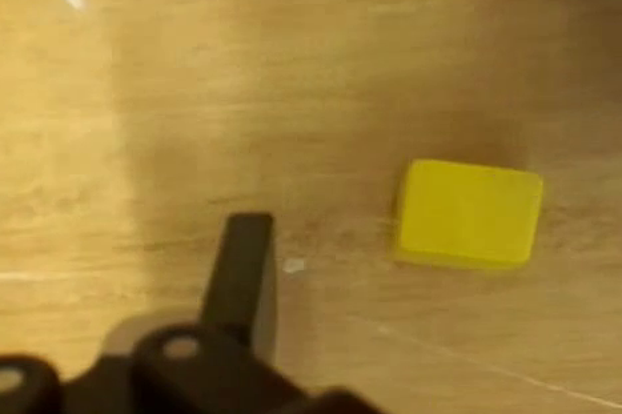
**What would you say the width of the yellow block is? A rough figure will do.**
3 centimetres

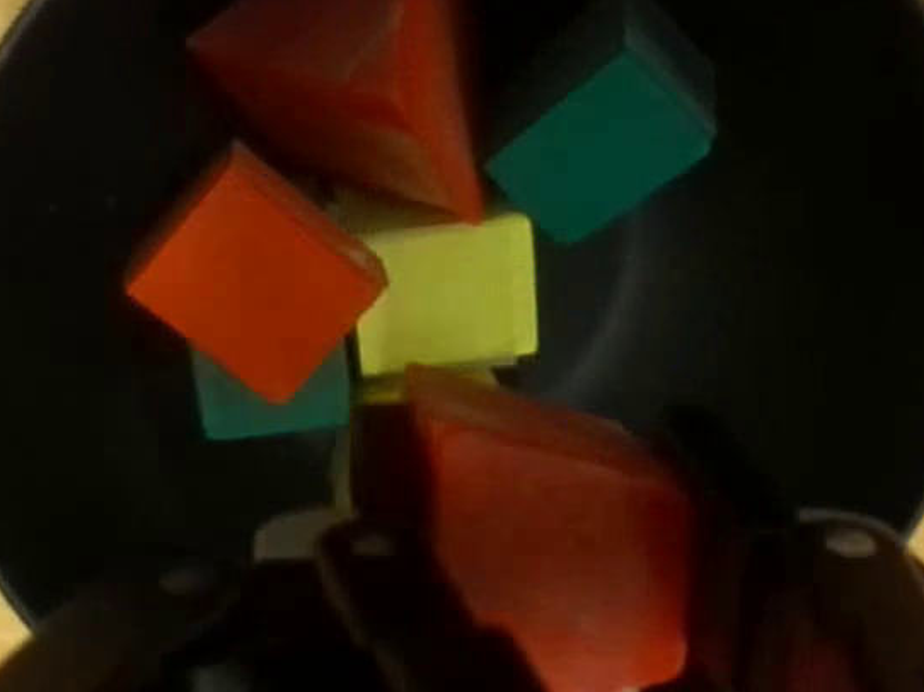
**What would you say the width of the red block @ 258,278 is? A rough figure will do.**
3 centimetres

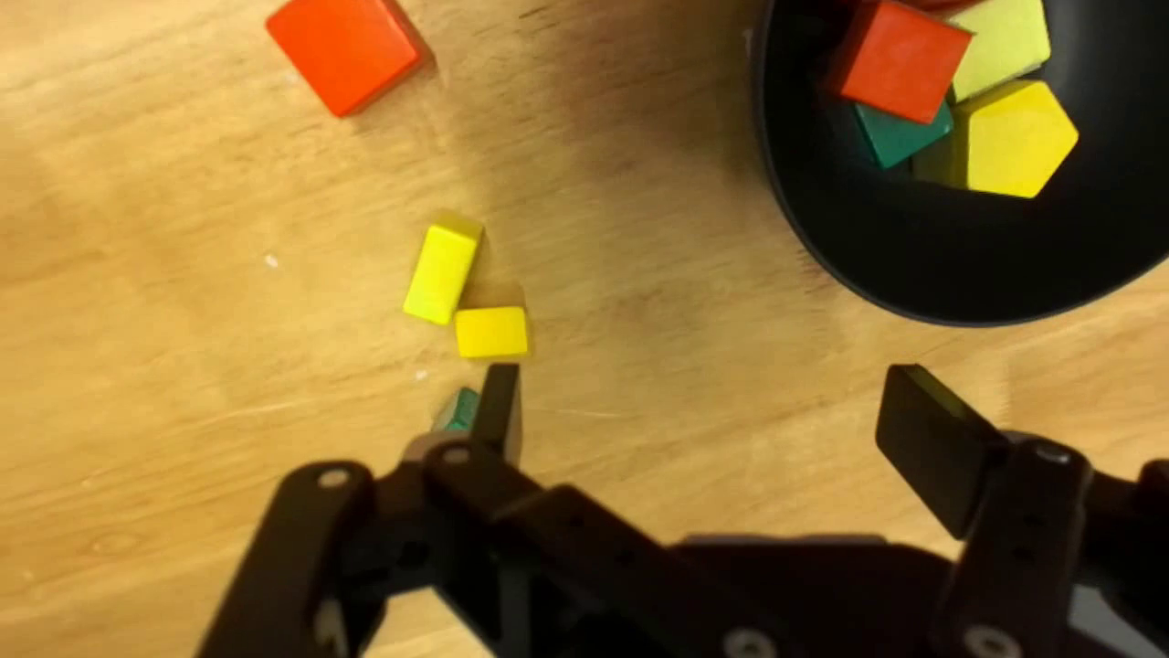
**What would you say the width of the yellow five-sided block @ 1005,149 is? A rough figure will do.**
4 centimetres

